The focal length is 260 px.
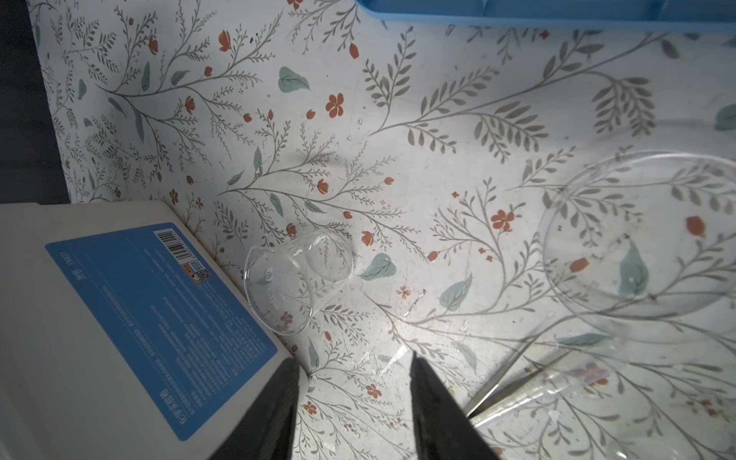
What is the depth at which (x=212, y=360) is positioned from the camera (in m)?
0.22

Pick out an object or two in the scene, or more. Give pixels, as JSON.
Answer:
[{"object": "glass dish", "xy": [645, 246]}, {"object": "clear beaker", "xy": [296, 279]}]

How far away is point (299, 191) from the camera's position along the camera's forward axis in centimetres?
23.1

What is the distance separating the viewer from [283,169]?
0.23m

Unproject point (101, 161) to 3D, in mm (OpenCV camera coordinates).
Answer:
(-359, -84, 364)

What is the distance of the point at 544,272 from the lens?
0.535 feet

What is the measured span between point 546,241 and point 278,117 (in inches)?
8.60

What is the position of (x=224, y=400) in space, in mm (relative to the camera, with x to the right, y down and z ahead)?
(-104, 132, 206)

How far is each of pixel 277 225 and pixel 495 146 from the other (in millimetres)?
192

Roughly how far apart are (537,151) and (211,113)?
0.28 m

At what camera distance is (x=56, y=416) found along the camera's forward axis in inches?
5.87

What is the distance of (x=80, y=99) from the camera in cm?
35.4

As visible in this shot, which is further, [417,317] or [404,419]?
[404,419]

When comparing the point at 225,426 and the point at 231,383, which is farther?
the point at 231,383

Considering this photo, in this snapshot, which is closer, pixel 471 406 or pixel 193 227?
pixel 471 406

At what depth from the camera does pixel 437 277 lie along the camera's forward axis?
0.19 m

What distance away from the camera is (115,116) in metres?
0.33
